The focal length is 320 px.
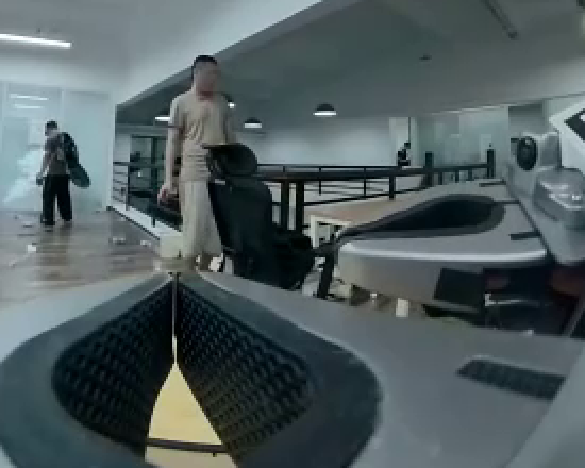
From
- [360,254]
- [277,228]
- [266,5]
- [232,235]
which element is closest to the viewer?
[360,254]

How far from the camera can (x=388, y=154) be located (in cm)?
683.0

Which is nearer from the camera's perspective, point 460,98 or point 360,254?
point 360,254

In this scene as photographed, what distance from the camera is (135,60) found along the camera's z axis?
4376mm

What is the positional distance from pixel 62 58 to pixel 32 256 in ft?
13.49

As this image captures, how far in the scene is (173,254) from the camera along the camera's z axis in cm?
344.9

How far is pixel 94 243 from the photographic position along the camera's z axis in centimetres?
348.6

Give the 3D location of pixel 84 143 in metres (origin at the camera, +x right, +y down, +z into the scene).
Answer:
(-3.787, -1.492, 4.931)

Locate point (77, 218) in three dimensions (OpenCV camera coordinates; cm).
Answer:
(-348.8, -5.9, 464.8)

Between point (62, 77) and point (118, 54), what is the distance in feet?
4.12

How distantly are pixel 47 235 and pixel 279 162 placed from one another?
4.74m

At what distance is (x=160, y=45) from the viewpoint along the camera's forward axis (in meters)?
3.60

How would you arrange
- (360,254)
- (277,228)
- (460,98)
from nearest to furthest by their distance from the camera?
(360,254), (277,228), (460,98)

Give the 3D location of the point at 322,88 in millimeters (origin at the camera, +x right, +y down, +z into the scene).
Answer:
(736, -2867, 6290)

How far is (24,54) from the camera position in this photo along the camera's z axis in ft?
12.14

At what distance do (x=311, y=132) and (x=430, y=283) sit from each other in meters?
6.94

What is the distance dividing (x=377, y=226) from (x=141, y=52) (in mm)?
5378

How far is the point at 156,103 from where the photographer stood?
5384 mm

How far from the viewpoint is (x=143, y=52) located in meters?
4.09

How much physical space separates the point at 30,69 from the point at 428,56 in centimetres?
767.4

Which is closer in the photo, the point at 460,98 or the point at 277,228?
the point at 277,228

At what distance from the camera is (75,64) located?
4431mm

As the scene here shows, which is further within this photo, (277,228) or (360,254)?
(277,228)
